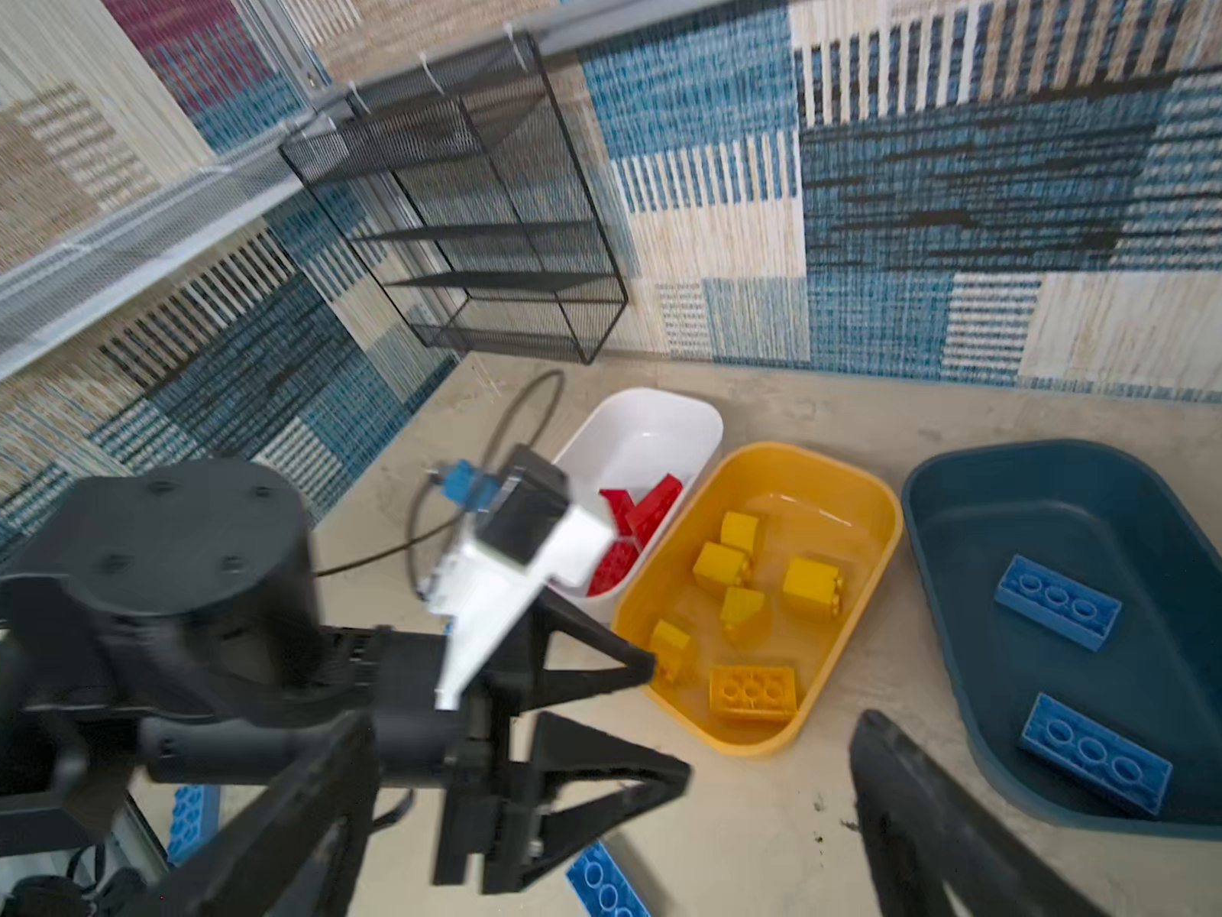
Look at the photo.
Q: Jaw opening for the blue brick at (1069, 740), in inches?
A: ~1.5 in
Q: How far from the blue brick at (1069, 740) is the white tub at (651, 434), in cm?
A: ~43.3 cm
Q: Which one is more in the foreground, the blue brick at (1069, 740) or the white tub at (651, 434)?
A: the blue brick
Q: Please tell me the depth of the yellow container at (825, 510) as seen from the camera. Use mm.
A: ~491 mm
